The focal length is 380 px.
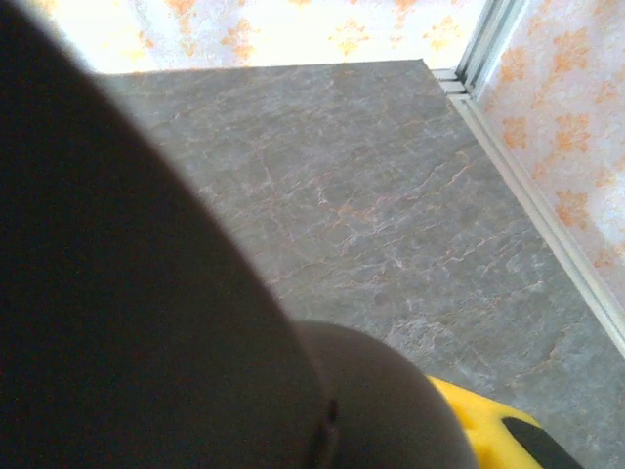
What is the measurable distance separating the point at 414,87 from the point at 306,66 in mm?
155

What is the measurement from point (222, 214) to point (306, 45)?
0.941 feet

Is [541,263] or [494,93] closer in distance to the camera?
[541,263]

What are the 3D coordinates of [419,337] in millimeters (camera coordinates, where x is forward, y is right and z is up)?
(327, 88, -91)

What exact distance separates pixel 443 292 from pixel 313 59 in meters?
0.373

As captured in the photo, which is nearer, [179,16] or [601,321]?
[601,321]

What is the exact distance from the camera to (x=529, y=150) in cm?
52.4

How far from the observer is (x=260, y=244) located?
364mm

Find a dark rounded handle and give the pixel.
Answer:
(147,293)

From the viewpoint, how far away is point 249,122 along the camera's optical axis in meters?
0.459

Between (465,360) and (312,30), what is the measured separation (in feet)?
1.438

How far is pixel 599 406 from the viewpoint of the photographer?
0.308 m

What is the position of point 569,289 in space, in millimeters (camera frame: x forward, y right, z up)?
(369, 247, -57)

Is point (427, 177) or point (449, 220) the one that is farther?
point (427, 177)

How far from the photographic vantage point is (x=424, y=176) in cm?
43.7

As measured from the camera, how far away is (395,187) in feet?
1.386

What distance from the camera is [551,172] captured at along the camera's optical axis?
49.3 cm

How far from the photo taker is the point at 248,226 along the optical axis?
37.4 cm
